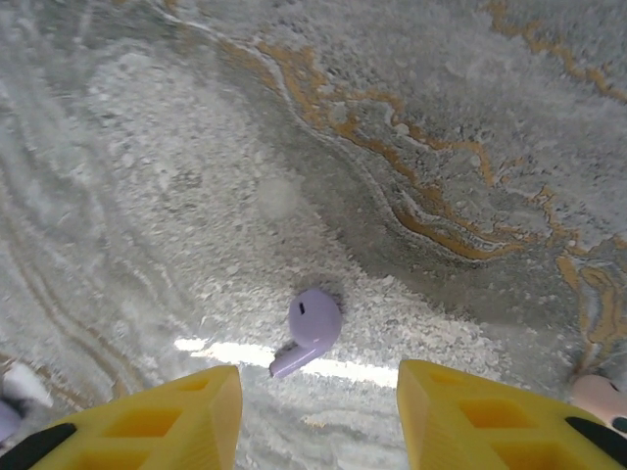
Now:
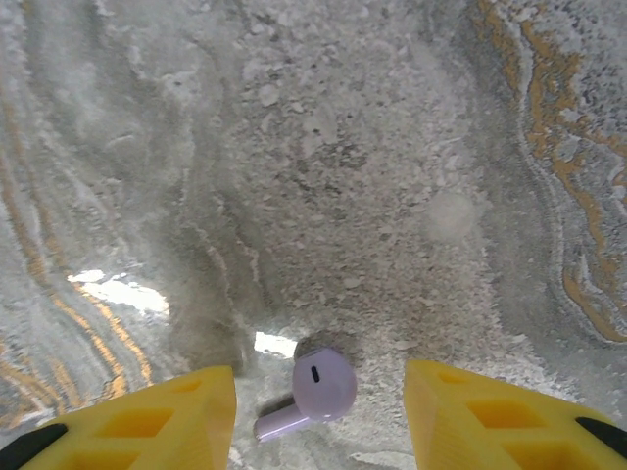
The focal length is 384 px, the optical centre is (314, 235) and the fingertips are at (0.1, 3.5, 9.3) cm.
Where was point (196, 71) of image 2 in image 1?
[86, 162]
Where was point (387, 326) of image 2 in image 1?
[274, 297]
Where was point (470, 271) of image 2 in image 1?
[315, 234]
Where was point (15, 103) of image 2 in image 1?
[10, 216]
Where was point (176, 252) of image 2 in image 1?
[118, 280]
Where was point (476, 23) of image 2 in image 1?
[227, 60]
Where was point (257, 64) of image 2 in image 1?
[114, 143]
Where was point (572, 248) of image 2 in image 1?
[389, 188]
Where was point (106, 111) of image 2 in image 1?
[51, 203]
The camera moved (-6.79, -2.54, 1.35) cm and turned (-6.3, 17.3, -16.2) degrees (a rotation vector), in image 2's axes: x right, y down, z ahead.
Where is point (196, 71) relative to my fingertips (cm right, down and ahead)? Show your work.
Same point in image 1: (86, 162)
Lens distortion: small
Corrected for the turn = (86, 162) rotated by (6.3, -17.3, 16.2) degrees = (-76, -11)
Disparity in x = -76 - 196 = -272 px
Pixels from centre = -76 - 314 = -390 px
Depth = (focal length · move right - pixels from centre · move ahead) / disparity = (384 · (-6.79) - (-390) · 1.35) / (-272) = (-2607.36 - (-526.5)) / (-272) = -2080.86 / (-272) = 7.7 cm
Right of the camera = (x - centre x) · depth / focal length = (196 - 314) · 7.7 / 384 = -2.4 cm
Down from the camera = (y - centre y) · depth / focal length = (71 - 235) · 7.7 / 384 = -3.3 cm
From the fingertips = (right, down, depth) - fingertips = (-2.4, -3.3, 7.7) - (0.1, 3.5, 9.3) = (-2.5, -6.8, -1.6) cm
Between the fingers? no
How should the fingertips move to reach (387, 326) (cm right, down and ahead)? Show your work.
Same point in image 1: (274, 297)
Lens distortion: small
Corrected for the turn = (274, 297) rotated by (6.3, -17.3, 16.2) degrees = (140, 226)
Disparity in x = 140 - 387 = -247 px
Pixels from centre = 140 - 314 = -174 px
Depth = (focal length · move right - pixels from centre · move ahead) / disparity = (384 · (-6.79) - (-174) · 1.35) / (-247) = (-2607.36 - (-234.9)) / (-247) = -2372.46 / (-247) = 9.6 cm
Right of the camera = (x - centre x) · depth / focal length = (387 - 314) · 9.6 / 384 = 1.8 cm
Down from the camera = (y - centre y) · depth / focal length = (326 - 235) · 9.6 / 384 = 2.3 cm
From the fingertips = (right, down, depth) - fingertips = (1.8, 2.3, 9.6) - (0.1, 3.5, 9.3) = (1.7, -1.2, 0.3) cm
Between the fingers? maybe
